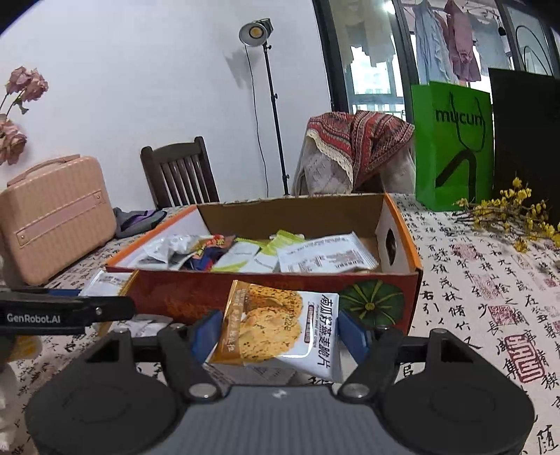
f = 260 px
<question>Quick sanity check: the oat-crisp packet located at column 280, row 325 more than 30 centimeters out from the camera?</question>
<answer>No.</answer>
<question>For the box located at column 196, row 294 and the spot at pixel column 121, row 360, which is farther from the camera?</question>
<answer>box located at column 196, row 294</answer>
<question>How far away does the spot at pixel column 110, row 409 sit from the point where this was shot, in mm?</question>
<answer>41</answer>
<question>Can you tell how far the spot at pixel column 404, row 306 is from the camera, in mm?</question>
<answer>180</answer>
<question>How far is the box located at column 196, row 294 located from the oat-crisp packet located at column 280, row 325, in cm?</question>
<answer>12</answer>
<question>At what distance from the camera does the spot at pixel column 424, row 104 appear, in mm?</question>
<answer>394</answer>
